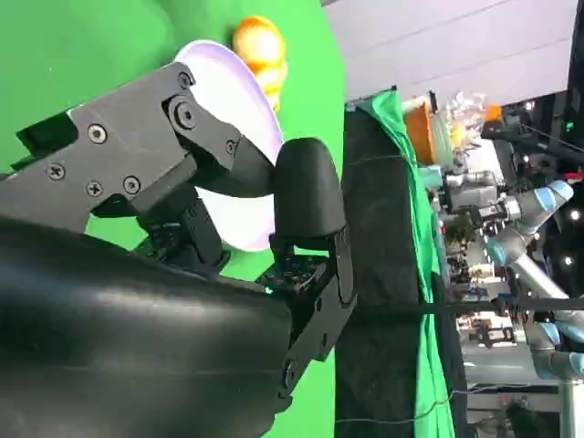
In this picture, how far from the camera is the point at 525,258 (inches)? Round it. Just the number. 48
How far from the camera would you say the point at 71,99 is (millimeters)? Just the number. 236
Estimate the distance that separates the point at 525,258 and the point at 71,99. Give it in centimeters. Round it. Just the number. 138
